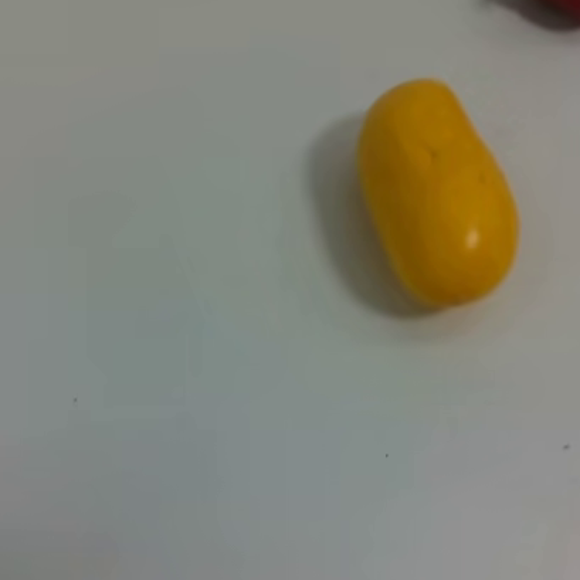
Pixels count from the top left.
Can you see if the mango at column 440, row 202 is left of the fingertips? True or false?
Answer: false
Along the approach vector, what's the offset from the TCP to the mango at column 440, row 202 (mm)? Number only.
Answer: 246
